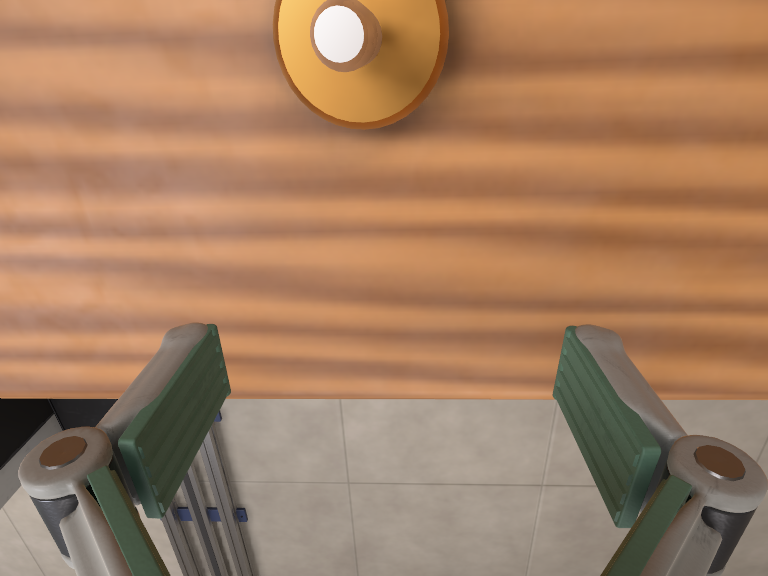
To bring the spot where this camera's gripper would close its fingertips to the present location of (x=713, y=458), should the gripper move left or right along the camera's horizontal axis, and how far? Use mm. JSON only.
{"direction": "right", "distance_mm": 58}

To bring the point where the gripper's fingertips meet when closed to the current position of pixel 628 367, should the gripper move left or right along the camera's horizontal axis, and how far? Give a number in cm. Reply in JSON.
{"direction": "right", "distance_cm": 5.6}

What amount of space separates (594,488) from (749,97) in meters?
1.48

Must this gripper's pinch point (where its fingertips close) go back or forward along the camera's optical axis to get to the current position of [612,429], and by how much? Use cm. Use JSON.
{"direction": "back", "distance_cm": 3.5}

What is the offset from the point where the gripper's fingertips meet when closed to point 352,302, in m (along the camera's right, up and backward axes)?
(-0.020, 0.012, -0.139)

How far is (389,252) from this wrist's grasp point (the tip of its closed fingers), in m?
0.13

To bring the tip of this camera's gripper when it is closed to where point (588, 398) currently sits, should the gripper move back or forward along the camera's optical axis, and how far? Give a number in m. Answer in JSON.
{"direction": "back", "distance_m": 0.023}

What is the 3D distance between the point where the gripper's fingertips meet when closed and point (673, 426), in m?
0.07

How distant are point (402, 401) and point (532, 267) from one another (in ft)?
3.59

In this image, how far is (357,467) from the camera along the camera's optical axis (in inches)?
56.37

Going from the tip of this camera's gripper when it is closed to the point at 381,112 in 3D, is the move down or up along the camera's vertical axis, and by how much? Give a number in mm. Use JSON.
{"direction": "up", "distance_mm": 94}

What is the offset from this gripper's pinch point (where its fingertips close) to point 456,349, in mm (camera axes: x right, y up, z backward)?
(43, -17, -151)

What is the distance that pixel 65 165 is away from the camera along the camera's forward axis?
0.24m

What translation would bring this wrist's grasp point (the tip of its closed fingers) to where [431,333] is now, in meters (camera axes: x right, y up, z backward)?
(0.027, -0.007, -0.146)

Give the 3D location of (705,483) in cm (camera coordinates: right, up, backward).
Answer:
(5.6, -3.4, -8.1)

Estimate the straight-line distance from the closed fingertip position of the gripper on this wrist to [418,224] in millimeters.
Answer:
128

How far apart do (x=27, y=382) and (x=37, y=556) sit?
198.2 cm

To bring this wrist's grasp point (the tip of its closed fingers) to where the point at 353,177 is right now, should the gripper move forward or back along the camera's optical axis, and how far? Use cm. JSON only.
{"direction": "forward", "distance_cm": 10.4}

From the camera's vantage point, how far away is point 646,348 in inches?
11.01

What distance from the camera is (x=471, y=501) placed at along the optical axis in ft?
4.86
